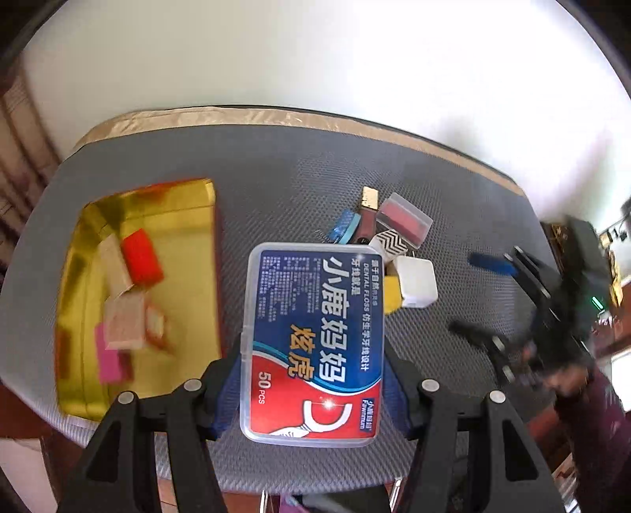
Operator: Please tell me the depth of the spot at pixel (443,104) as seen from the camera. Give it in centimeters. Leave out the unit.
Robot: 39.7
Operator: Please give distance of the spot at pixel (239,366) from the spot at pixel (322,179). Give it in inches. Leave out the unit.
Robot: 12.4
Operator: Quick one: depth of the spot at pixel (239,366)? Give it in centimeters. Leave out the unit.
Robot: 9.5
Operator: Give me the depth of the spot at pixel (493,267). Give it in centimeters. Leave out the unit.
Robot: 20.5
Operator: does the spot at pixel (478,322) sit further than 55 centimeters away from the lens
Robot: No.
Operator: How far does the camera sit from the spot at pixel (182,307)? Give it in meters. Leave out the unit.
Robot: 0.236
